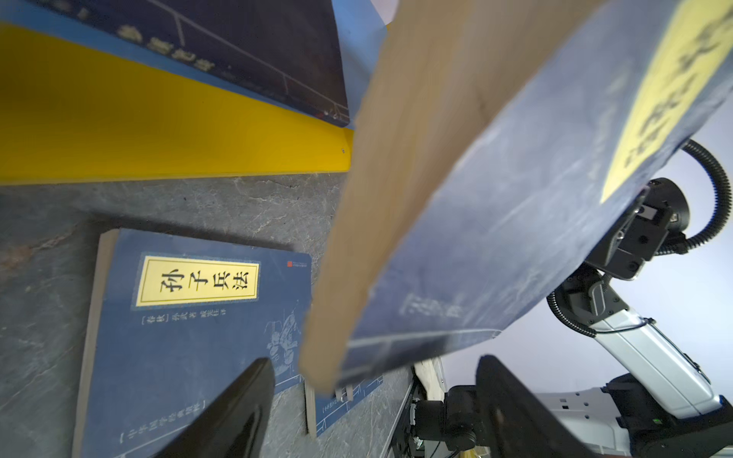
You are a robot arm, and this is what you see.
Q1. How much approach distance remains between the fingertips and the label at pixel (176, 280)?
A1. ~8.9 centimeters

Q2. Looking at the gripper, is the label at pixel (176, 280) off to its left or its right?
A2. left

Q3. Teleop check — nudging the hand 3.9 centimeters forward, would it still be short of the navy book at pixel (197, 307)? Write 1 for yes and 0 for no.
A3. 1

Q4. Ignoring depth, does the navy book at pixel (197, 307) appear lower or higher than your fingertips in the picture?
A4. higher

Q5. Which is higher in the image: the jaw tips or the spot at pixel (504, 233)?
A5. the spot at pixel (504, 233)

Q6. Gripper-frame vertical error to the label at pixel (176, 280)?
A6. down: 2.8 centimeters

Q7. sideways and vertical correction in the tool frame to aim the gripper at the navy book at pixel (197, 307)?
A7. left: 13.1 centimeters and down: 5.2 centimeters

